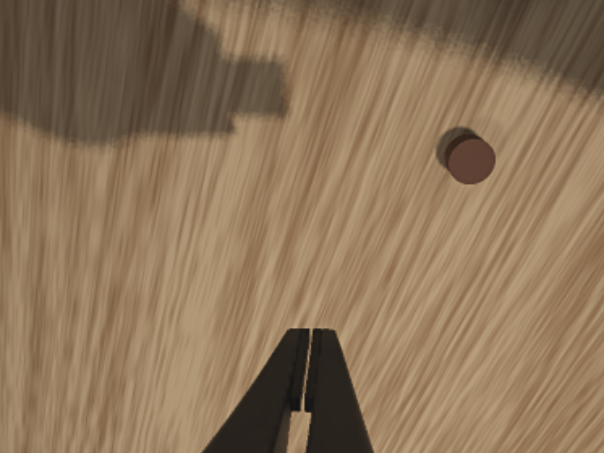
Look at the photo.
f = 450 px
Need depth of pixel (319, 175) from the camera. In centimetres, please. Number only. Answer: 22.2
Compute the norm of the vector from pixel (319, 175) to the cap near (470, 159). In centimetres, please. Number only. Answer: 7.1
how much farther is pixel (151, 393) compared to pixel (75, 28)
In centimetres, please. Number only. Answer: 7.8
